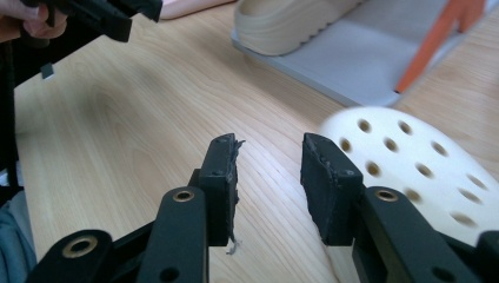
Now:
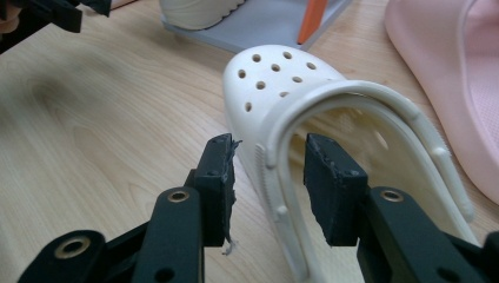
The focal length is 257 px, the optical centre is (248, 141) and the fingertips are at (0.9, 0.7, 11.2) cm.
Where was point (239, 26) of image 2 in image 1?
[321, 56]
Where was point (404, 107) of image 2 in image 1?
out of view
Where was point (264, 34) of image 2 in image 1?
[351, 72]
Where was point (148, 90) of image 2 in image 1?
[213, 118]
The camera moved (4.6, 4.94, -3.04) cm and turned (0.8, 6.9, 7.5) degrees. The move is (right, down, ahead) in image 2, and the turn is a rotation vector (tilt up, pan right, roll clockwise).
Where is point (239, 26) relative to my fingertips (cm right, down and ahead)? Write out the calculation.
Match in image 1: (321, 56)
Lens distortion: small
Corrected for the turn = (321, 56) rotated by (-0.8, -6.9, -7.5) degrees = (277, 55)
Shift in x = 277 - 239 = 38 px
Pixels from centre = 277 - 248 = 29 px
Depth = (focal length · move right - pixels from centre · move ahead) / shift = (257 · 4.6 - 29 · (-3.04)) / 38 = (1182.2 - (-88.16)) / 38 = 1270.36 / 38 = 33.4 cm
Right of the camera = (x - centre x) · depth / focal length = (239 - 248) · 33.4 / 257 = -1.2 cm
Down from the camera = (y - centre y) · depth / focal length = (26 - 141) · 33.4 / 257 = -14.9 cm
Offset = (right, down, depth) - fingertips = (-1.2, -14.9, 33.4) - (0.9, 0.7, 11.2) = (-2.1, -15.6, 22.2) cm
If I closed now, would that point be between the fingertips? no
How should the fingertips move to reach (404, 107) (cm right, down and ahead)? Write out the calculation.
Match in image 1: out of view, so can't triangulate
Depth ≈ 11.4 cm
Right of the camera = (x - centre x) · depth / focal length = (404 - 248) · 11.4 / 257 = 6.9 cm
Down from the camera = (y - centre y) · depth / focal length = (107 - 141) · 11.4 / 257 = -1.5 cm
Offset = (right, down, depth) - fingertips = (6.9, -1.5, 11.4) - (0.9, 0.7, 11.2) = (6.0, -2.2, 0.2) cm
If I closed now, would that point be between the fingertips? no
